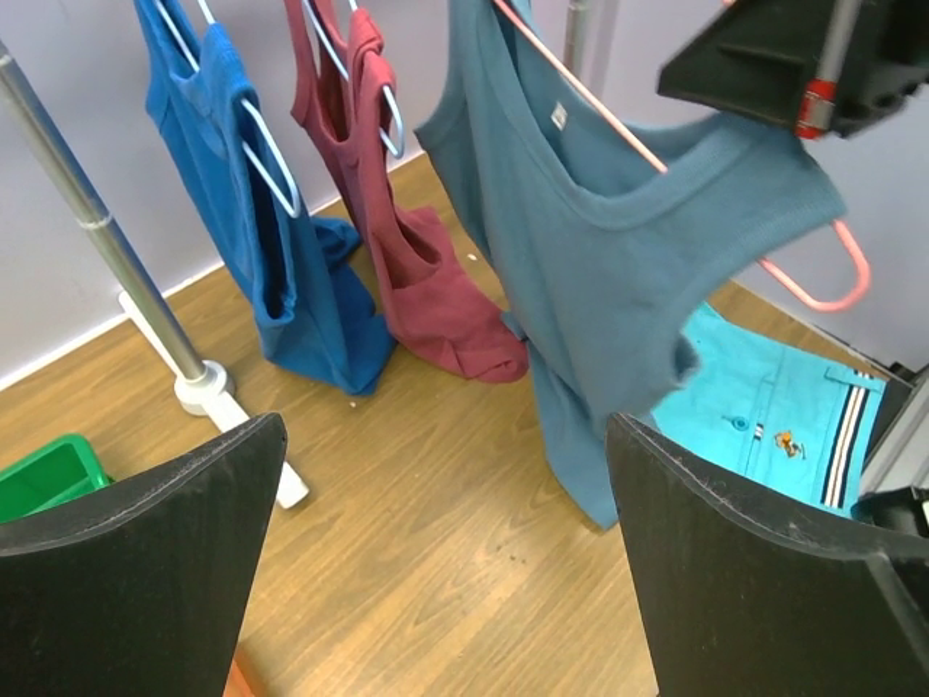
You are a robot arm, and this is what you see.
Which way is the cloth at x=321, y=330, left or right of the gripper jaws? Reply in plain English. Confirmed: left.
